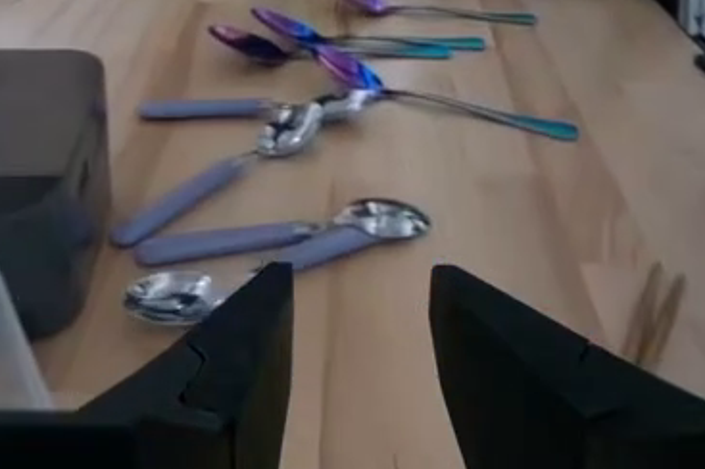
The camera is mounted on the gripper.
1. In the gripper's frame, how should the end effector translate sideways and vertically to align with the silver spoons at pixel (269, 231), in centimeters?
3.5 centimeters to the left, 8.5 centimeters down
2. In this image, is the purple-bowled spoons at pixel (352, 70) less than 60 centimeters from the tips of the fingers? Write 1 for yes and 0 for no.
1
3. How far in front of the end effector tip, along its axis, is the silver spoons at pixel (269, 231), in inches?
8.8 inches
